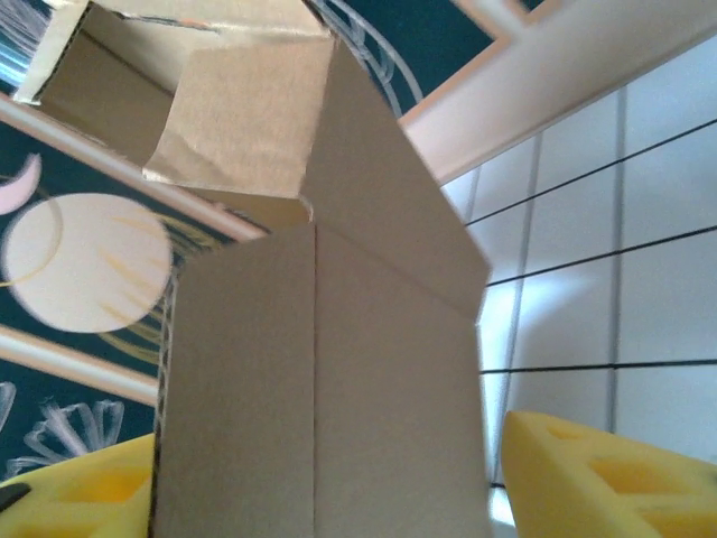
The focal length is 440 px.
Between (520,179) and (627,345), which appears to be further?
(520,179)

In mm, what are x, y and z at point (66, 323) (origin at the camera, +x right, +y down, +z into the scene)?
(-485, 83, 730)

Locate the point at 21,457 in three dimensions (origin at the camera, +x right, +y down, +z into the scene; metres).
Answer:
(-0.508, 0.278, 0.662)

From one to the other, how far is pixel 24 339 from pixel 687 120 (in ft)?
2.959

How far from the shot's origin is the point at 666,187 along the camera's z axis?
361 millimetres

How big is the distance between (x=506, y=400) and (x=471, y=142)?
0.376 metres

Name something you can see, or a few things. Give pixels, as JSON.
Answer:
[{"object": "cardboard panel", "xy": [314, 370]}]

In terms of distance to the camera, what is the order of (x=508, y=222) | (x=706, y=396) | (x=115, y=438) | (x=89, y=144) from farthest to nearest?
1. (x=89, y=144)
2. (x=115, y=438)
3. (x=508, y=222)
4. (x=706, y=396)

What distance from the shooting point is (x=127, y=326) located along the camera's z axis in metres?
0.775

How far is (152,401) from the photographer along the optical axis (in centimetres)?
76.9

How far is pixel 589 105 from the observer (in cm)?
47.9

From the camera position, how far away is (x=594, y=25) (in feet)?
1.432

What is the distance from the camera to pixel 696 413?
0.275m

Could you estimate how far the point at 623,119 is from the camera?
16.96 inches

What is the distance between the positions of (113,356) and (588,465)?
0.832 meters

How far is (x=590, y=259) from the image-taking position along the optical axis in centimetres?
39.5

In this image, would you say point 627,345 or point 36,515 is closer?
point 36,515

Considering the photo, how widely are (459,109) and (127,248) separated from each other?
2.041ft
